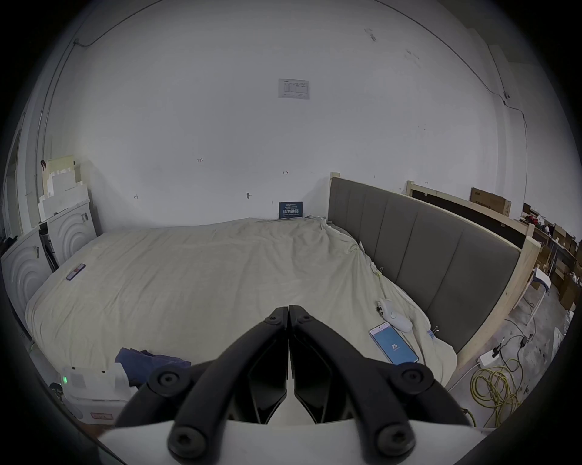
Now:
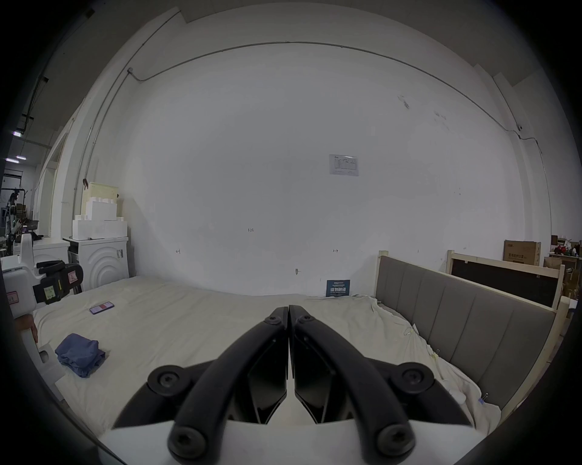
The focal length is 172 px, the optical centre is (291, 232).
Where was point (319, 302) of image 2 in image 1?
[271, 223]
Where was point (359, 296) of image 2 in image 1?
[312, 217]
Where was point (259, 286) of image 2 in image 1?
[214, 214]
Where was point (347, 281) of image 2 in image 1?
[300, 203]
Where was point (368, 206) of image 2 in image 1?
[319, 129]
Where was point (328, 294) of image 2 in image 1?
[281, 216]
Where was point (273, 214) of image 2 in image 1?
[221, 141]
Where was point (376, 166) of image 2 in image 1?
[330, 90]
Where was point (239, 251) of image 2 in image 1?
[191, 183]
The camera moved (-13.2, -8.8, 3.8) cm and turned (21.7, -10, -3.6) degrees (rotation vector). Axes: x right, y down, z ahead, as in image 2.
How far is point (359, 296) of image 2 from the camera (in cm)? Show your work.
Same point in image 1: (312, 217)
Lens distortion: too large to triangulate
Estimated depth: about 111.2 cm
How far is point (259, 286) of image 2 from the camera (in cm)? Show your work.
Same point in image 1: (214, 214)
Lens distortion: too large to triangulate
Estimated depth: about 121.9 cm
